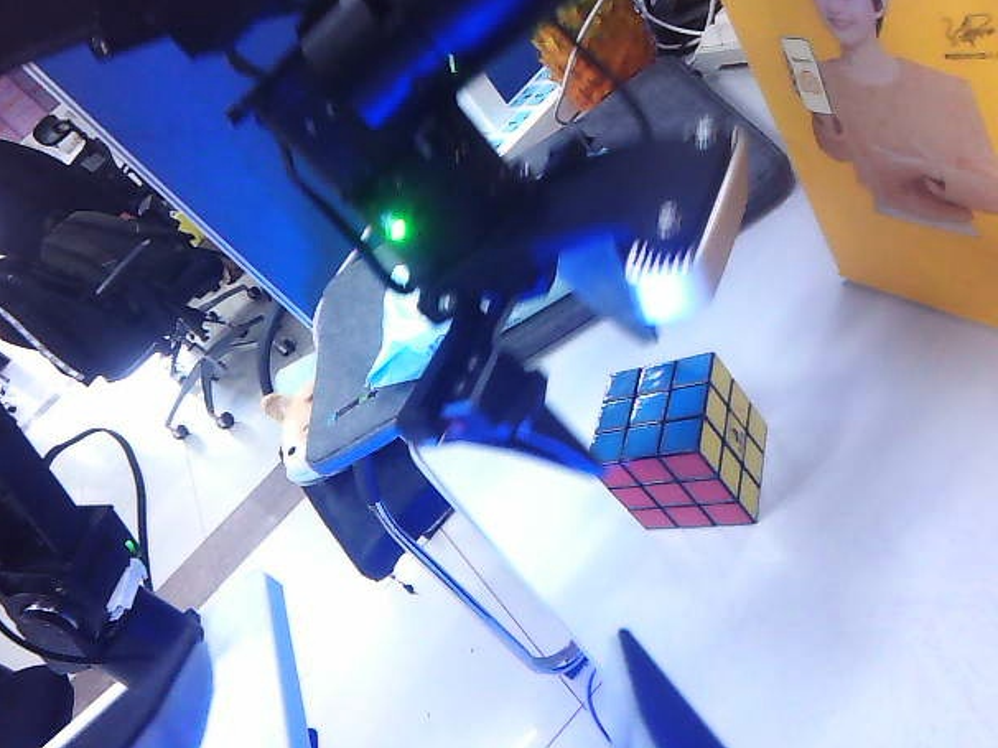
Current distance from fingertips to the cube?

About 25 cm

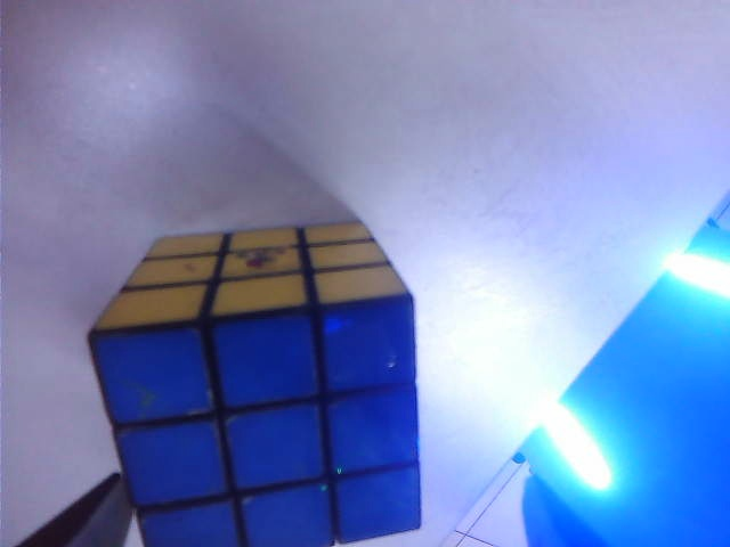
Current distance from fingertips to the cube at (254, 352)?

About 3 cm

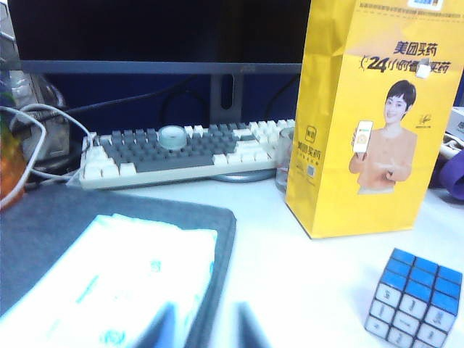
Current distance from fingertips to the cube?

About 24 cm

